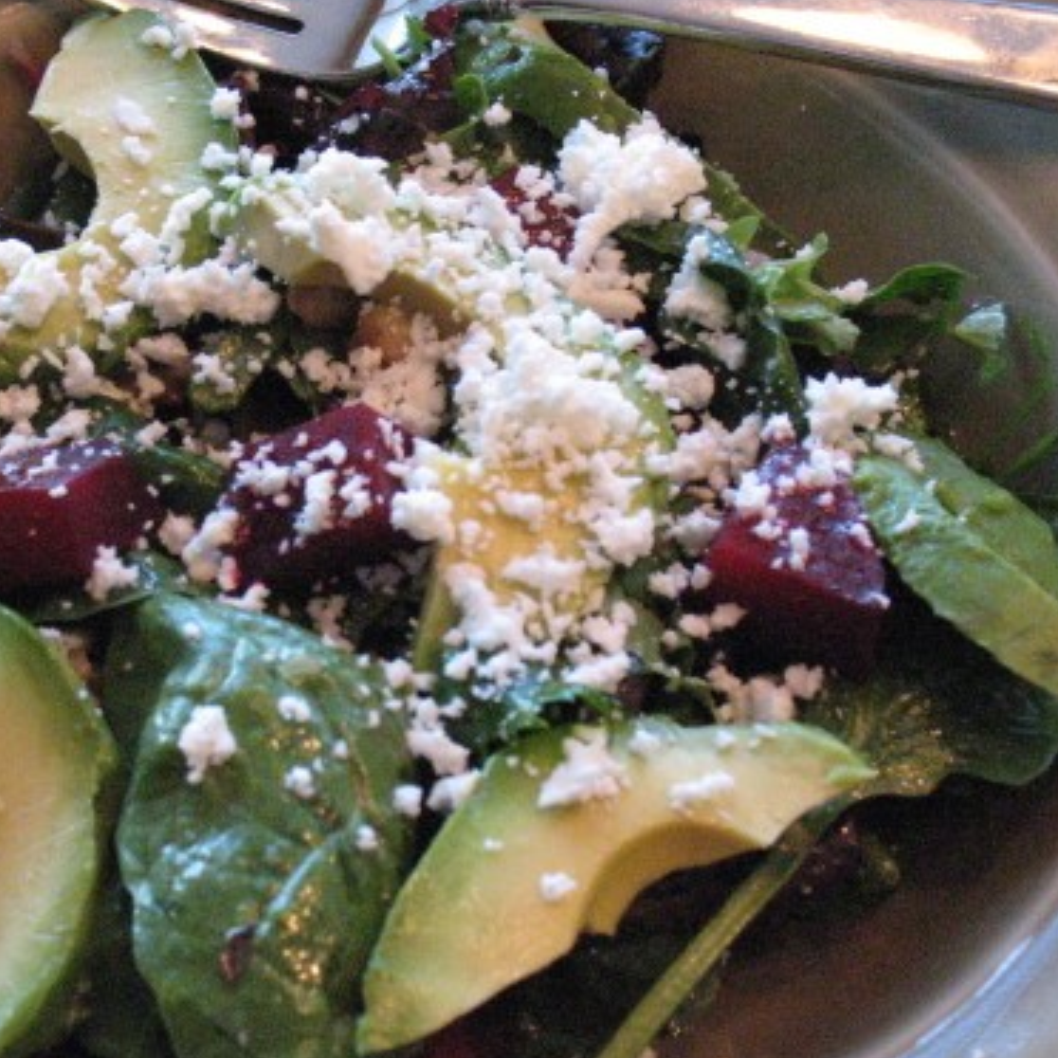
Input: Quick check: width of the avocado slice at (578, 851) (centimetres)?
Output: Approximately 2.2 cm
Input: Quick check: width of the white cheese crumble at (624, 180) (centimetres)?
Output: Approximately 1.5 cm
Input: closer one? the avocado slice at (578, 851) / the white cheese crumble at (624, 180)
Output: The avocado slice
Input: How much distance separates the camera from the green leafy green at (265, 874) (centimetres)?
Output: Approximately 25.6 cm
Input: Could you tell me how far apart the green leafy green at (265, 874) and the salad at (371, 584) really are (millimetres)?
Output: Approximately 49 mm
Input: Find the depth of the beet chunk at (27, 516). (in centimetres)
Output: Approximately 28.6 cm
